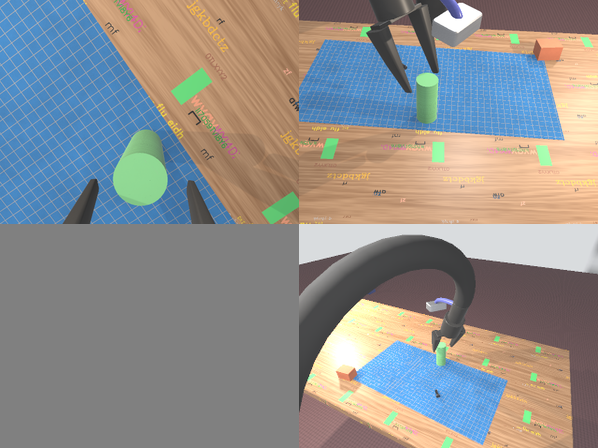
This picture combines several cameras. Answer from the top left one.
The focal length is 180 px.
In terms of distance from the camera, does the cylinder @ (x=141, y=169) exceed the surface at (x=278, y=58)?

No.

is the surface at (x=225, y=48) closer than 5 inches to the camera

No.

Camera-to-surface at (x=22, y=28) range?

Around 7.6 inches.

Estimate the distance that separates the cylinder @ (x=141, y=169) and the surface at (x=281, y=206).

Around 7.5 inches.

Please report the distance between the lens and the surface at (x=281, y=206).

Around 7.9 inches.

